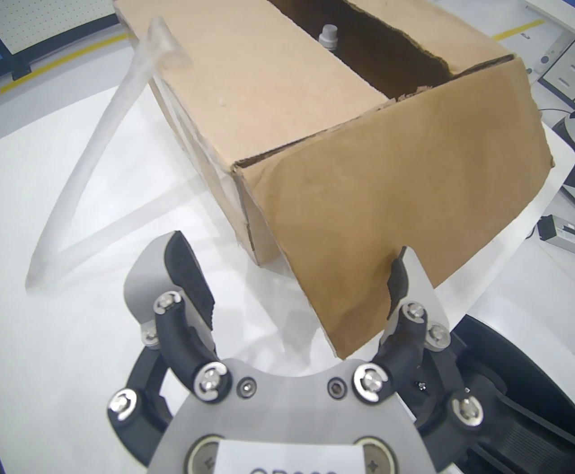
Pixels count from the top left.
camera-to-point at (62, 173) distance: 27.5 cm.
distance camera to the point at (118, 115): 14.1 cm.
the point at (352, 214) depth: 11.8 cm.
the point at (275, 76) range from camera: 13.1 cm.
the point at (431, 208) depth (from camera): 13.8 cm.
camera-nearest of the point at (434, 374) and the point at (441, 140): The point at (434, 374).
